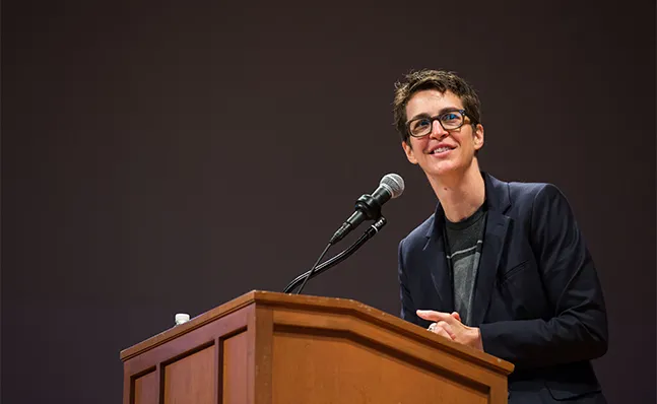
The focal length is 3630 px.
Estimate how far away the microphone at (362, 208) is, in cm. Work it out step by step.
Opposite edges: (400, 175), (332, 243)
Physical span parallel to the image plane ≈ 20.7 cm
Apparent span = √((400 − 332)² + (243 − 175)²) = 96 px
Distance from the camera = focal length × physical span ÷ apparent span = 3630 × 20.7 ÷ 96 = 782.7 cm
